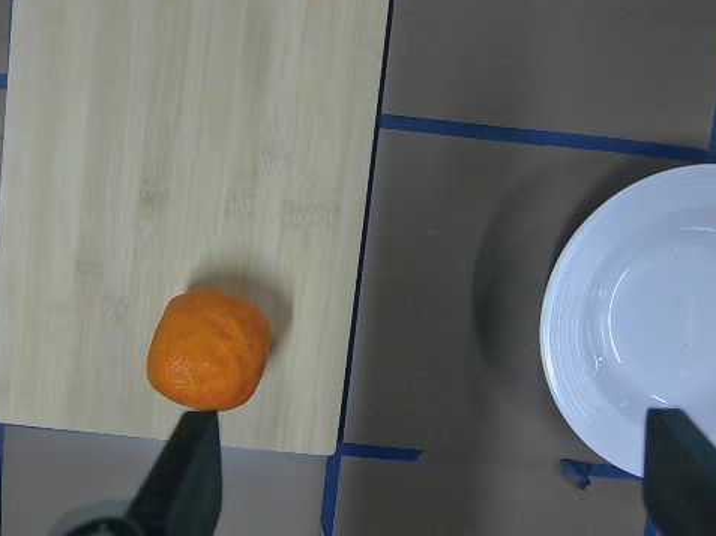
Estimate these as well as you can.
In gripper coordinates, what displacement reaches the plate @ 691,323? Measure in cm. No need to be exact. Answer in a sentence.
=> The TCP reaches the plate @ 691,323 after a tool-frame translation of 21cm right, 8cm down and 33cm forward.
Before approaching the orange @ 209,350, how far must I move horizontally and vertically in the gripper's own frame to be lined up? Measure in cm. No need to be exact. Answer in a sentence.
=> To line the gripper up with the orange @ 209,350 in its own frame, it should move 11cm left and 7cm down.
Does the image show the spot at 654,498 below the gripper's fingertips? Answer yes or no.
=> Yes.
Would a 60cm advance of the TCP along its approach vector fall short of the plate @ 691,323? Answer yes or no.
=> no
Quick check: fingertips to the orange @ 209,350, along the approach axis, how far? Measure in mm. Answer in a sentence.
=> The remaining forward travel before the fingers are even with the orange @ 209,350 is 247mm.
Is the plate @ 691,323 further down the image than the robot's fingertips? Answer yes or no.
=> No.
